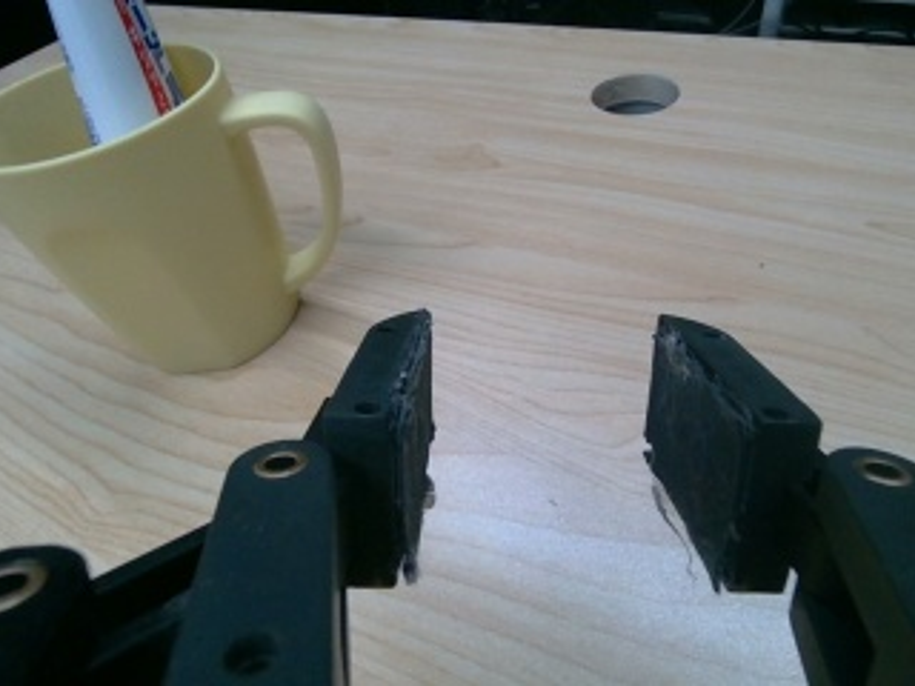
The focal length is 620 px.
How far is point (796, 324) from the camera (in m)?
0.226
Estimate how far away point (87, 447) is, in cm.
23.3
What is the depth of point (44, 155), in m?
0.226
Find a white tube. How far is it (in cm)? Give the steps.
Pixel: (124, 78)
Opposite edges: (72, 72), (157, 45)
Size in pixels = sqrt((157 - 72)^2 + (72 - 45)^2) = 89 px
True size ≈ 2.6 cm
Depth = focal length * true size / size in pixels = 620 * 2.6 / 89 = 18.1 cm
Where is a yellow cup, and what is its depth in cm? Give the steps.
Pixel: (141, 212)
Opposite edges: (64, 284), (254, 94)
Size in pixels = sqrt((254 - 64)^2 + (284 - 94)^2) = 269 px
True size ≈ 9.0 cm
Depth = focal length * true size / size in pixels = 620 * 9.0 / 269 = 20.7 cm
